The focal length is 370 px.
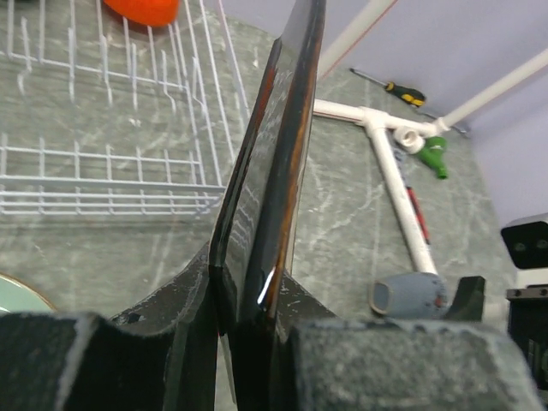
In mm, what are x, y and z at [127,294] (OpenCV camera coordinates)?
(-141, 85, 348)

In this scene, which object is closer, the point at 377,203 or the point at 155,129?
the point at 155,129

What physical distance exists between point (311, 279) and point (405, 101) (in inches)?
20.68

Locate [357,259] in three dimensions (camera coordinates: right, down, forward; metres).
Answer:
(0.119, 0.078, 0.536)

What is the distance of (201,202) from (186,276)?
0.339 m

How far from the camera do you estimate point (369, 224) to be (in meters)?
0.583

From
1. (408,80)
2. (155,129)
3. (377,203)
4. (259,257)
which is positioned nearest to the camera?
(259,257)

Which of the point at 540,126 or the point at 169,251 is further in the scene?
the point at 540,126

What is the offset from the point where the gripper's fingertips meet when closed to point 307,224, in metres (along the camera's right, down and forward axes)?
(0.058, 0.008, 0.364)

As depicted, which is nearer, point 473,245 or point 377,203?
point 377,203

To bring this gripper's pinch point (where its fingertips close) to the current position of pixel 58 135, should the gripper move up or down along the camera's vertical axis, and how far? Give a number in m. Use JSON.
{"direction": "up", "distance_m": 0.091}

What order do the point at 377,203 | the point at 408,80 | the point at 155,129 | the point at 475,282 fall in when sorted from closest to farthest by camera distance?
the point at 475,282 < the point at 155,129 < the point at 377,203 < the point at 408,80

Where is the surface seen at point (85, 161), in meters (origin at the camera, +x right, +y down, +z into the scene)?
(-0.197, -0.046, 0.376)

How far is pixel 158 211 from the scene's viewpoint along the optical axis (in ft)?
1.314

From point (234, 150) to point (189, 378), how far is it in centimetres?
43.5

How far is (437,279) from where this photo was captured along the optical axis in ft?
1.670

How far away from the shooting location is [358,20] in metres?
0.452

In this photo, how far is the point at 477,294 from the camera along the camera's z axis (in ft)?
1.046

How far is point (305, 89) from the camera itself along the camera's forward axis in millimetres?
117

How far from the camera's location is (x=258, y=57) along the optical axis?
610mm

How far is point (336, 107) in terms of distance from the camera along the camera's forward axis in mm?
625

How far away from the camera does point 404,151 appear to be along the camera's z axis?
0.713 m

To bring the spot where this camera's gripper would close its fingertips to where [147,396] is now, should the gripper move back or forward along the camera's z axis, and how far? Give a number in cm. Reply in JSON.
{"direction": "back", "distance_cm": 9.2}

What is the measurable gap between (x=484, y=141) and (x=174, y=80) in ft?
2.500

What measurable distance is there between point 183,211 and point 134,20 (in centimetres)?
25.1

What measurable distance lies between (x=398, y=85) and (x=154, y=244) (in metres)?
0.651

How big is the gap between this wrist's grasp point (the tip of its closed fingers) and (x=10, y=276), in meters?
0.264
